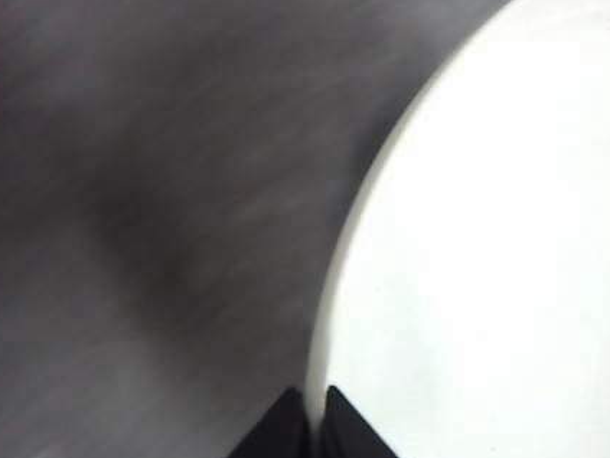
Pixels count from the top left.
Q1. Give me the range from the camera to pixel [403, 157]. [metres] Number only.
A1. 0.134

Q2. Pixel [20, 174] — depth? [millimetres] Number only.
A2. 251

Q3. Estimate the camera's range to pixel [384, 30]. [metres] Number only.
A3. 0.360

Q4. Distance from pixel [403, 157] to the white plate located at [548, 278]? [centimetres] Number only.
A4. 5.3

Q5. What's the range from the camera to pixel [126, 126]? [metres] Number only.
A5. 0.276

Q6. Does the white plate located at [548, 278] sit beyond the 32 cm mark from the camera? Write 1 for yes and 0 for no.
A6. 0

